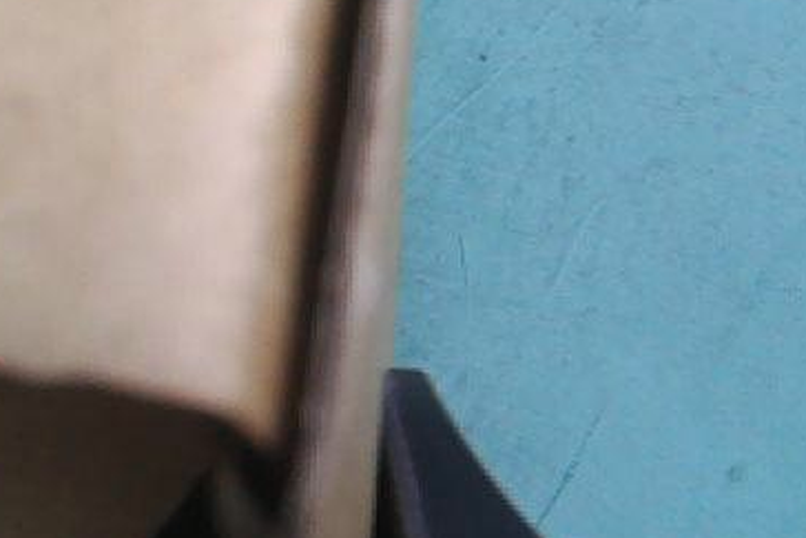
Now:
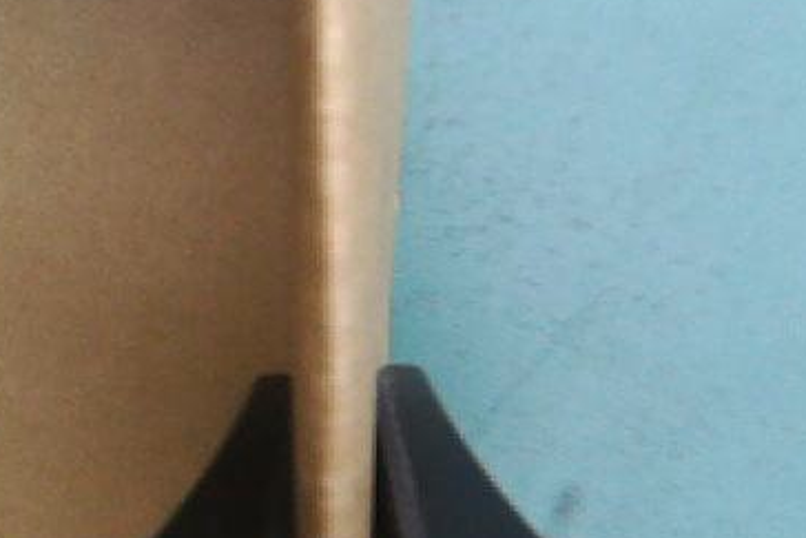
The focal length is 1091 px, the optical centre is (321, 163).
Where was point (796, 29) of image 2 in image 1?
out of view
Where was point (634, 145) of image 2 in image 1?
out of view
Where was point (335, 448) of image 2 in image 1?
moved
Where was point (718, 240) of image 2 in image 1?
out of view
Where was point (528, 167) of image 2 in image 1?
[755, 41]
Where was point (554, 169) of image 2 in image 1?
[783, 44]
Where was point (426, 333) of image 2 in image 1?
[671, 203]
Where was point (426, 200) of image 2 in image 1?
[652, 71]
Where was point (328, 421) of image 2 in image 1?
moved
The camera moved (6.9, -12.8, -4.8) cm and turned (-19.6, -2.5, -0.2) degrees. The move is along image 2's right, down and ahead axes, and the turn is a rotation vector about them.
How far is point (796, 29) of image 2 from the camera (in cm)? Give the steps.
Same point in image 1: out of view, so can't triangulate
Depth by eye ≈ 30.9 cm
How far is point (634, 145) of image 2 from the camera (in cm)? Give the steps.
Same point in image 1: out of view, so can't triangulate
Depth by eye ≈ 30.7 cm
